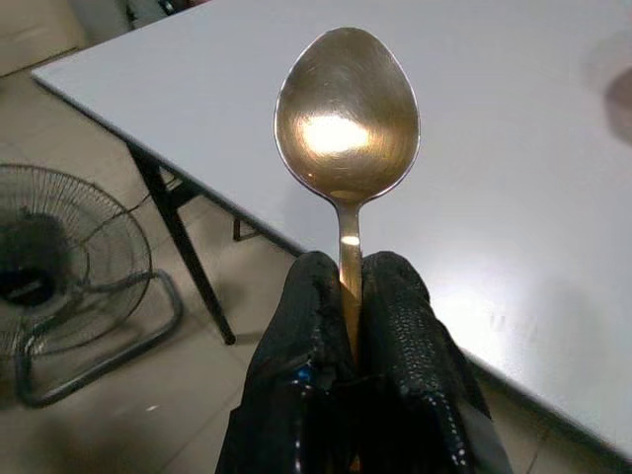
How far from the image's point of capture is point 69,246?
31.09 inches

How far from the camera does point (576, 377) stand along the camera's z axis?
0.17 meters

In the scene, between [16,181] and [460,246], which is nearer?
[460,246]

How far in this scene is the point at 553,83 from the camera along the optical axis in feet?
1.07

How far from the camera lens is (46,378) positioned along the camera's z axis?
0.89 meters

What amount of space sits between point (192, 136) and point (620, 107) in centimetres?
33.5

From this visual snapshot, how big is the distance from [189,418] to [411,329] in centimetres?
88.0

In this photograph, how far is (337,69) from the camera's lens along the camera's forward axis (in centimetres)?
12.2

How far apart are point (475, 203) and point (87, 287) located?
2.857ft

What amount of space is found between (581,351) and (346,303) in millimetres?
150

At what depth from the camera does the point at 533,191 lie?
248mm

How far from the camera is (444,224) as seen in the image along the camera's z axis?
23.8 cm

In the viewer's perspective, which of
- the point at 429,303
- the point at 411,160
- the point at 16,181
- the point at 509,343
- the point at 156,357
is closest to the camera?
the point at 429,303

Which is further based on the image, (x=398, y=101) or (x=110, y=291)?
(x=110, y=291)

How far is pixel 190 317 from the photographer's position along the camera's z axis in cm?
96.4

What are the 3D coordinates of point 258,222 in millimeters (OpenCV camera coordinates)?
(-38, -7, 256)

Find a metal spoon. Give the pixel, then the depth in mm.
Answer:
(345, 118), 120 mm

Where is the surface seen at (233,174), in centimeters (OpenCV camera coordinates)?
(-6.1, -4.3, 29.4)
